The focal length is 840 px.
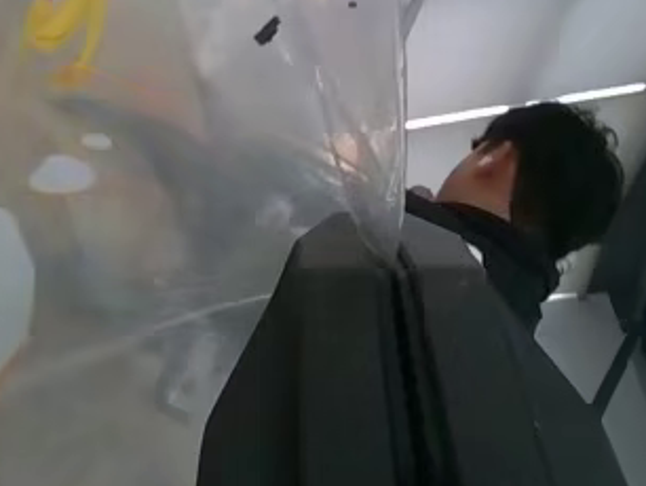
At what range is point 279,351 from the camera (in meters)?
0.076

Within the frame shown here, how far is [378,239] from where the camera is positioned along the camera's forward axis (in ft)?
0.297

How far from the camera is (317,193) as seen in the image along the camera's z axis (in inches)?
4.05

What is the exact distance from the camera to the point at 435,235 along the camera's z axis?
9.1cm

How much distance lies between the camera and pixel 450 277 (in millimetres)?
81

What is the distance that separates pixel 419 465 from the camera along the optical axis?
0.218 feet

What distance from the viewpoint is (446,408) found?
0.220ft

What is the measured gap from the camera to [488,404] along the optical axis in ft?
0.224
